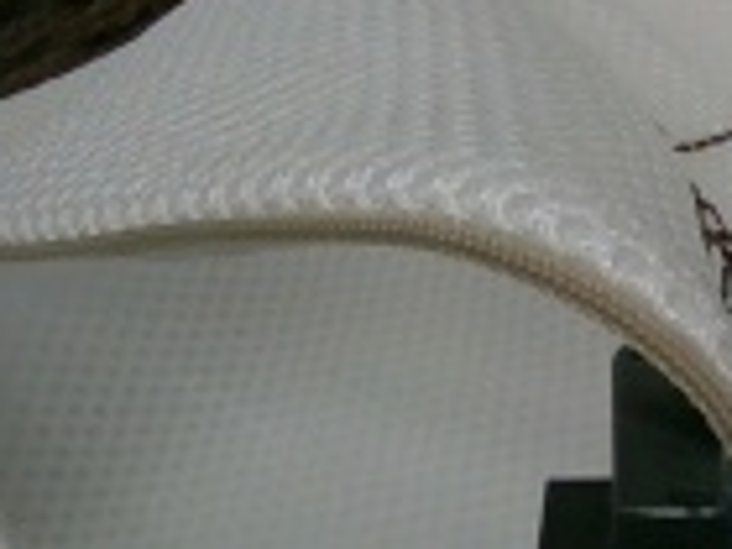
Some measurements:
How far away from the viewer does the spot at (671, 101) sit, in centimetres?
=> 24.0
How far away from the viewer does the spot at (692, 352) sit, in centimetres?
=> 8.4
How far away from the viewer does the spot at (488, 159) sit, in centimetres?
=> 9.5
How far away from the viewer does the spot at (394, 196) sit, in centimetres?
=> 9.3
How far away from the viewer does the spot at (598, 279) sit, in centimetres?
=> 8.5
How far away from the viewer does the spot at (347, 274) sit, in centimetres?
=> 21.1
